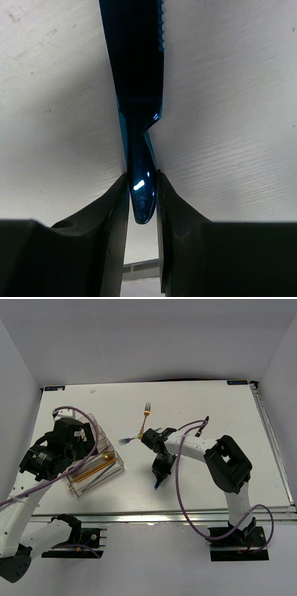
* **shallower of point (260, 207) and the blue knife at pixel (135, 74):** The blue knife at pixel (135, 74).
* **camera-to-point (156, 22) distance:** 7.5cm.
* **point (188, 169) to the blue knife at pixel (135, 74) straight line:** 6.1cm.
* **3D distance between point (146, 116) and point (96, 57):** 3.2cm.
* **point (146, 116) range from camera:** 10.3cm.
* **depth order point (155, 284) vs point (5, 68) - farther:** Point (155, 284).
* **greater camera distance (point (188, 169), point (96, 57)):** Point (188, 169).
